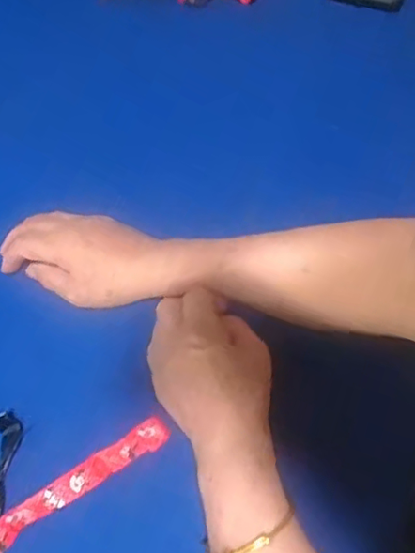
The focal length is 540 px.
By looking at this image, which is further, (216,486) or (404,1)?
(404,1)

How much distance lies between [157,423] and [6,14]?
69.2 cm

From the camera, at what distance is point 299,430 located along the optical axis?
45.5cm

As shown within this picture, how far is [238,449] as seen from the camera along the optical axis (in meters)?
0.38

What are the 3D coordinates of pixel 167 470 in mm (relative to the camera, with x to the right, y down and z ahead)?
(-28, 145, 441)

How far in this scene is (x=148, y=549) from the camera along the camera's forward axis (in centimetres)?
42.1

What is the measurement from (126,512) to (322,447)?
15.6 centimetres

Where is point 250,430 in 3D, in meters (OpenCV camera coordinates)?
(0.031, 0.102, 0.381)

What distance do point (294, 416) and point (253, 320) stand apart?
8.5 centimetres

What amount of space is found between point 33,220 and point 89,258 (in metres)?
0.08

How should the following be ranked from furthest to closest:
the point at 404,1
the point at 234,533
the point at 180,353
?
the point at 404,1 → the point at 180,353 → the point at 234,533

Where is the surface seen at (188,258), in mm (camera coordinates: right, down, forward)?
(-15, -18, 479)

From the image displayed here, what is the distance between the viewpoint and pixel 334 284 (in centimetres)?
43.1

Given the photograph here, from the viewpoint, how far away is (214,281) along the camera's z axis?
0.47 metres

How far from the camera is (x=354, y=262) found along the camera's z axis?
419 millimetres

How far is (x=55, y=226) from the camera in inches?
19.85

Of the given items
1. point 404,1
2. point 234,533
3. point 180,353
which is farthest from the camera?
point 404,1

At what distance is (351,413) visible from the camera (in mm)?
449

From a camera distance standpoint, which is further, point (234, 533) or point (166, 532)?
point (166, 532)

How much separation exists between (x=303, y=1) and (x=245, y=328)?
544 mm

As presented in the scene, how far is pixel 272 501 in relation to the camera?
36.7 cm

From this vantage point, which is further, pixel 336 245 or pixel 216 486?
pixel 336 245

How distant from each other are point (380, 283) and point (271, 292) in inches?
3.59
